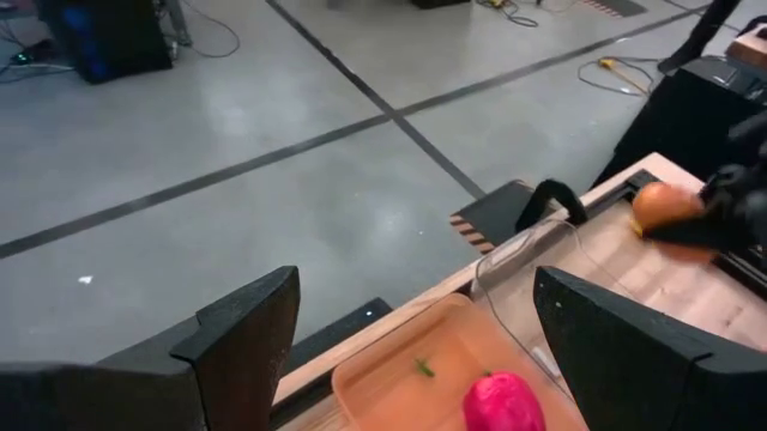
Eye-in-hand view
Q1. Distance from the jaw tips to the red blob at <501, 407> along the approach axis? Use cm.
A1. 19.6 centimeters from the fingertips.

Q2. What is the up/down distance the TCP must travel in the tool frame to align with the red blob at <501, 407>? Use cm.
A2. Roughly 24.8 centimeters down.

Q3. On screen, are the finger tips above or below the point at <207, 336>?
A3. In the image, the finger tips are above the point at <207, 336>.

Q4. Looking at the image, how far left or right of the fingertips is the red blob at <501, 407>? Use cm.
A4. It comes to 10.2 centimeters to the right.

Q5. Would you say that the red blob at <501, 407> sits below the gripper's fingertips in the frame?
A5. Yes.

